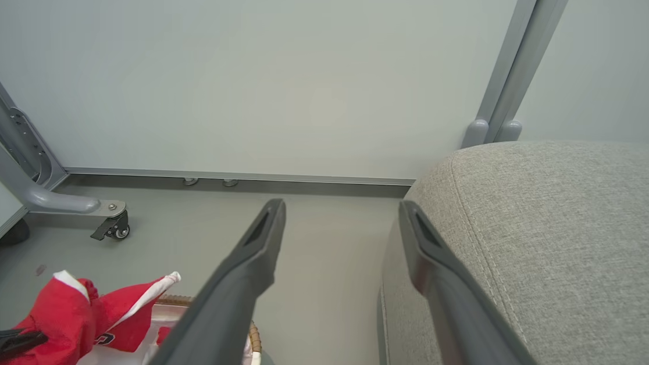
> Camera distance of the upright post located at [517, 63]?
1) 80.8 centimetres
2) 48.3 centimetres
2
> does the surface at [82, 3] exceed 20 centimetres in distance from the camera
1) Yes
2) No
1
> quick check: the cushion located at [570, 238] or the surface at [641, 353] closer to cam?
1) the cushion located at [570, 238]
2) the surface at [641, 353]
2
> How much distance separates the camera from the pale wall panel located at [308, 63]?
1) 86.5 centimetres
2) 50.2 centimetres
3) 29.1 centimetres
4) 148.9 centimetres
2
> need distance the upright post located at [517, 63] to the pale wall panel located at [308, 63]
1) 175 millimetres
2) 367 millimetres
2
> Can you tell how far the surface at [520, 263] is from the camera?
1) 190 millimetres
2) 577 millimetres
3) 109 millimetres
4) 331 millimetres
1
